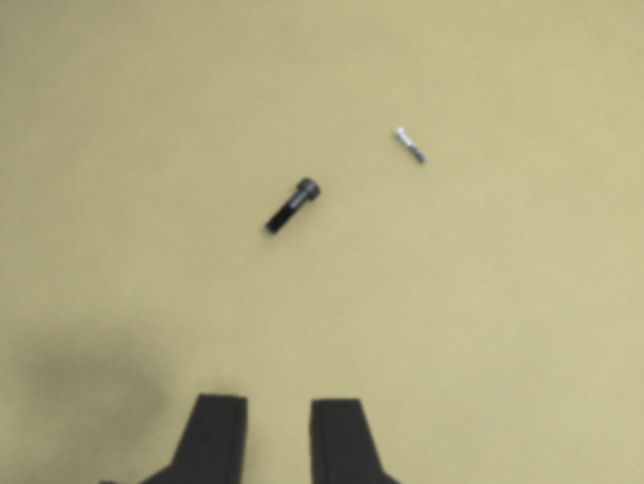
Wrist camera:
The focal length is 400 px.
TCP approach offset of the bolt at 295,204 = 132 millimeters
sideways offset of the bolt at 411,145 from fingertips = 70 millimeters to the right
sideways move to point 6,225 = 210 millimeters to the left
